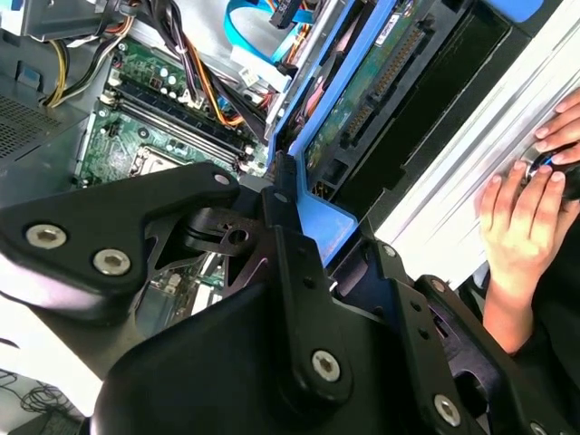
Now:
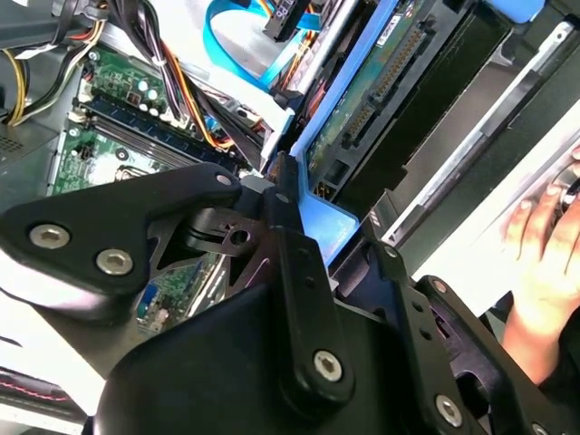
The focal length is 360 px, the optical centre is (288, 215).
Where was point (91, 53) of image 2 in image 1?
[120, 45]
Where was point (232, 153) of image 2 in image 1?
[239, 131]
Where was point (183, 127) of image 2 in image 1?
[198, 107]
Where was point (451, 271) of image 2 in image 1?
[433, 241]
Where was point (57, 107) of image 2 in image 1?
[89, 91]
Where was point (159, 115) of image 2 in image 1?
[177, 98]
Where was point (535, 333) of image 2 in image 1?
[509, 299]
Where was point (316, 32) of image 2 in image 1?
[310, 25]
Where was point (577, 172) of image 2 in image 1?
[539, 149]
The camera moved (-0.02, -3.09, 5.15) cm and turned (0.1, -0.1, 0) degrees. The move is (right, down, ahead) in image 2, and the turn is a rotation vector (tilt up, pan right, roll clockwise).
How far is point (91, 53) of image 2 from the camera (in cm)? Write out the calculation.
Match in image 1: (120, 45)
Lens distortion: small
Without the rotation = (120, 45) rotated by (-0.1, 0.1, 0) degrees = (121, 46)
Parallax in x = 121 - 91 = 30 px
Pixels from centre = 121 - 288 = -167 px
Depth = (focal length * move right - pixels from centre * move ahead) / parallax = (360 * (-0.02) - (-167) * 5.15) / 30 = (-7.2 - (-860.05)) / 30 = 852.85 / 30 = 28.4 cm
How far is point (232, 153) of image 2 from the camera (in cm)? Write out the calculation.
Match in image 1: (239, 131)
Lens distortion: small
Without the rotation = (239, 131) rotated by (-0.1, 0.1, 0) degrees = (240, 132)
Parallax in y = 132 - 153 = -21 px
Pixels from centre = 132 - 215 = -83 px
Depth = (focal length * move down - pixels from centre * move ahead) / parallax = (360 * (-3.09) - (-83) * 5.15) / (-21) = (-1112.4 - (-427.45)) / (-21) = -684.95 / (-21) = 32.6 cm
